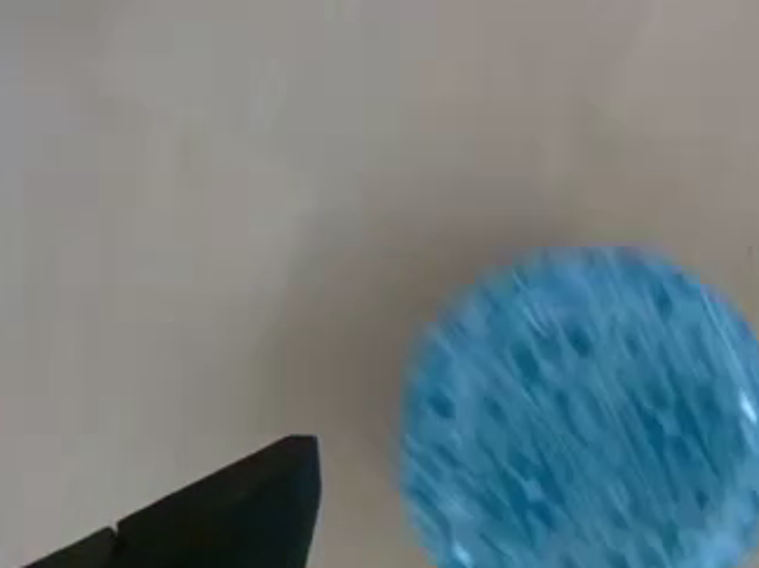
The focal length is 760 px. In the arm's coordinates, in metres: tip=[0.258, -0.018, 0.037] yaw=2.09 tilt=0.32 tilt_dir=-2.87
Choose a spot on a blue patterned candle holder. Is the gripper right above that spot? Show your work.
Blue patterned candle holder: at (593, 404)
Spot straight below the gripper: (541, 457)
Error right in the picture ≈ 0.008 m
Error up in the picture ≈ 0.008 m
Picture right, in the arm's axes = (cos(yaw), sin(yaw)) = (cos(2.09), sin(2.09)) = (-0.496, 0.868)
Picture up, in the arm's axes = (-sin(yaw), cos(yaw)) = (-0.868, -0.496)
Move = error right × picture right + error up × picture up = 0.008 × (-0.496, 0.868) + 0.008 × (-0.868, -0.496) = (-0.011, 0.003) m
New position = tip + move = (0.258, -0.018) + (-0.011, 0.003) = (0.247, -0.015) m
Distance to move = √((-0.011)² + 0.003²) = 0.011 m
Lined up (within 0.02 m)? 0.011 < 0.02, so yes
